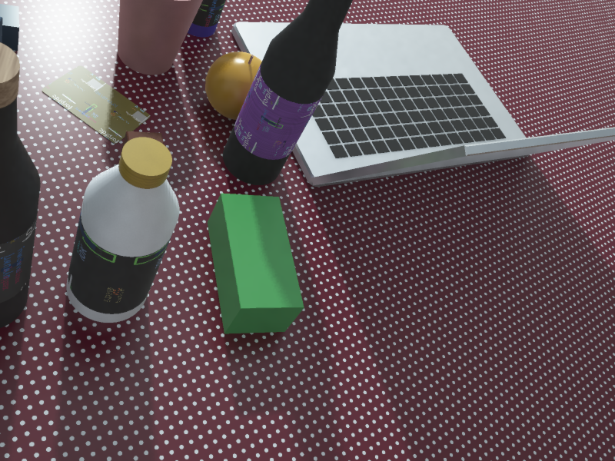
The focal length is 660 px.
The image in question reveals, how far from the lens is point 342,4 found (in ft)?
1.616

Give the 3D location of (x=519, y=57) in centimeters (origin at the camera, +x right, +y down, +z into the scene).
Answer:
(31.5, -25.8, 97.7)

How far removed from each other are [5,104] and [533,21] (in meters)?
0.943

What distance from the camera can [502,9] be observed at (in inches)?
40.99

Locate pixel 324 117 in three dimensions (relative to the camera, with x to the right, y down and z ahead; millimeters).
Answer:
(18, -124, 715)

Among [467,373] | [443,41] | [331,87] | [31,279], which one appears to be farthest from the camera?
[443,41]

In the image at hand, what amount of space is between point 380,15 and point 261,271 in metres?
0.510

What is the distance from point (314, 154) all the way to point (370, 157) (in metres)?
0.067

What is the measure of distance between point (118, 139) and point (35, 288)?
17.0 centimetres

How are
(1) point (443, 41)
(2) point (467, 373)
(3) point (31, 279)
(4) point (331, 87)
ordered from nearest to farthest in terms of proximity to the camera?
(3) point (31, 279), (2) point (467, 373), (4) point (331, 87), (1) point (443, 41)

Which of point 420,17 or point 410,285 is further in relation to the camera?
point 420,17

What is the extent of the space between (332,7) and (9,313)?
0.323 meters

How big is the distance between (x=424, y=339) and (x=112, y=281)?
11.75 inches

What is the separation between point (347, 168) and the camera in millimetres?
683

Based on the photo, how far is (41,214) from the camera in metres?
0.533

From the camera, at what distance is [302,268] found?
1.981 feet

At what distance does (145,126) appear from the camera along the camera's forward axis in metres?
0.627

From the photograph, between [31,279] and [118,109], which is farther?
[118,109]

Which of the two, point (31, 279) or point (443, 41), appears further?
point (443, 41)

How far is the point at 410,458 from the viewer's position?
1.763 feet

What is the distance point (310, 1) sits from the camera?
505mm

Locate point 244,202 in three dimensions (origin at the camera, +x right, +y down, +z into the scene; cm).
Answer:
(-5.4, -2.4, 56.2)

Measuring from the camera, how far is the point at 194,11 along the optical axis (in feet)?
2.018
